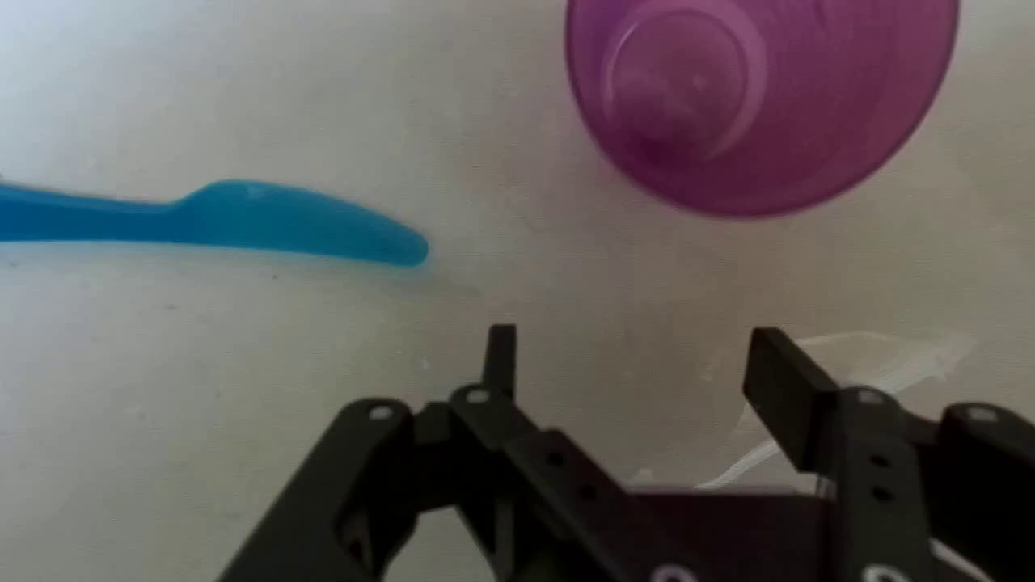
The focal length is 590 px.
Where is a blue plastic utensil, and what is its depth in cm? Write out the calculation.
Position in the image: (242, 212)
Edge pixels: (212, 244), (216, 182)
Size in pixels = √((216 − 212)² + (244 − 182)²) = 62 px
True size ≈ 2.0 cm
Distance from the camera = focal length × true size / size in pixels = 590 × 2.0 / 62 = 19.0 cm
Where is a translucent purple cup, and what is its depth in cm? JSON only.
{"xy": [753, 99], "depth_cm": 20.5}
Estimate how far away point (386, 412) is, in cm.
11.3
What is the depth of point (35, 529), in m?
0.179
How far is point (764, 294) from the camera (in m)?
0.202
